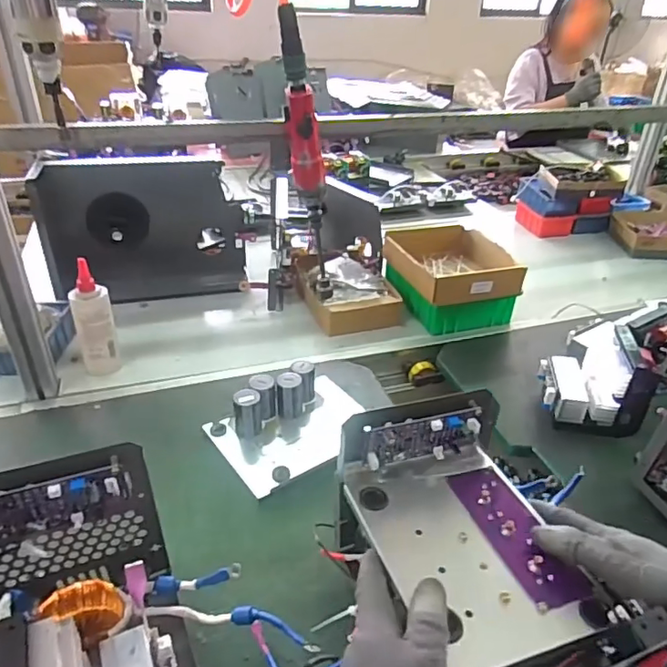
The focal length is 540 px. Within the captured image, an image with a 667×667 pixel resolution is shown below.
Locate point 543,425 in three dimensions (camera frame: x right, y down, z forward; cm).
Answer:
(29.1, 12.7, 75.2)

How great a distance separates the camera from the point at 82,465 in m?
0.416

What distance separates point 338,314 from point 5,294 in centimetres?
48.3

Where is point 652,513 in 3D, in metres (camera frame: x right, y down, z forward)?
(0.364, 0.205, 0.620)

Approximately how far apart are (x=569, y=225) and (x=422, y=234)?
46.7cm

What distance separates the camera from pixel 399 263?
94.5 centimetres

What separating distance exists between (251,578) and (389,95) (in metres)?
2.079

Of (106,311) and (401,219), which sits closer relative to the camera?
(106,311)

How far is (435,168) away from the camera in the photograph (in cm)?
189.2

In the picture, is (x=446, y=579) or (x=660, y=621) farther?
(x=446, y=579)

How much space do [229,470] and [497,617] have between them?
0.365 m

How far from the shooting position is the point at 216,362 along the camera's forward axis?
0.880 m

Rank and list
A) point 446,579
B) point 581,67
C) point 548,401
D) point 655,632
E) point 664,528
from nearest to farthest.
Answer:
1. point 655,632
2. point 446,579
3. point 664,528
4. point 548,401
5. point 581,67

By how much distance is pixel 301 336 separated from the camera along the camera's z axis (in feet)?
3.050

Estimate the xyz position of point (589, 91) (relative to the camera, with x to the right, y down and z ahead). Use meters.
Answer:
(0.896, -0.849, 1.904)

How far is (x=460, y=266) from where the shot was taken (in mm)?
993

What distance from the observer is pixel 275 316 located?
0.982 m

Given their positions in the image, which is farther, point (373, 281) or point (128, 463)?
point (373, 281)

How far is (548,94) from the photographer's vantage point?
2.057 metres

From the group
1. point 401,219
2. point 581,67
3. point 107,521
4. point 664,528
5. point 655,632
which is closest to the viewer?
point 655,632

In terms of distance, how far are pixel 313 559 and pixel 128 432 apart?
326 mm

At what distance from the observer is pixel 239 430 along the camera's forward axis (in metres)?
0.696

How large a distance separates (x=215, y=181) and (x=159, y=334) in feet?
1.045
